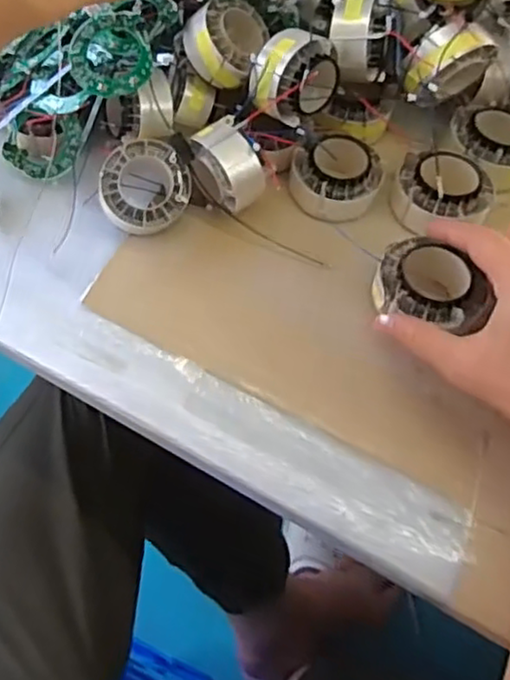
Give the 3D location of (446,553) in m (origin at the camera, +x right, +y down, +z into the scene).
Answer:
(0.097, 0.110, 0.432)

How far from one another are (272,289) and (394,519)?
159 millimetres

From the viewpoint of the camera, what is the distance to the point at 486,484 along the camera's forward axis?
45.3cm

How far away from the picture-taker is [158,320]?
0.467m

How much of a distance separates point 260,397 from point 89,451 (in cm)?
21.8

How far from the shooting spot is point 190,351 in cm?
46.1

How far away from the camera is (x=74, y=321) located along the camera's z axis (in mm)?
455

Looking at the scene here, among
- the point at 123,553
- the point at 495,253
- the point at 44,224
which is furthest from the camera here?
the point at 123,553

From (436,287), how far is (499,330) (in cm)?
11.8

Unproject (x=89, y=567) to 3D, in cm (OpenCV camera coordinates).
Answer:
(-14.0, 17.7, 56.5)

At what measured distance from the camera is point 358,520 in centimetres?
43.3

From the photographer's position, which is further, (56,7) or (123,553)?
(123,553)

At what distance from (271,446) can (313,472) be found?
2.8 cm

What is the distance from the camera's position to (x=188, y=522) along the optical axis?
789 mm

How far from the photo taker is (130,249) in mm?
485

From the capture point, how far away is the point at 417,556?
42.9 cm

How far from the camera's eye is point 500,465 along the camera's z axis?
0.455 metres

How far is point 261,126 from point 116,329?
19.3cm

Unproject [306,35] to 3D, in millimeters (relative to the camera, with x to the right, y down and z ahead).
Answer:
(36, -217, 449)

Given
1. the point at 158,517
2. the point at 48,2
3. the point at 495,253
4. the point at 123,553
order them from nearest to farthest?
the point at 48,2 → the point at 495,253 → the point at 123,553 → the point at 158,517

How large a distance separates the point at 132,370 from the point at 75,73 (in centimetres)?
21.6

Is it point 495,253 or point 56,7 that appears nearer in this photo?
point 56,7
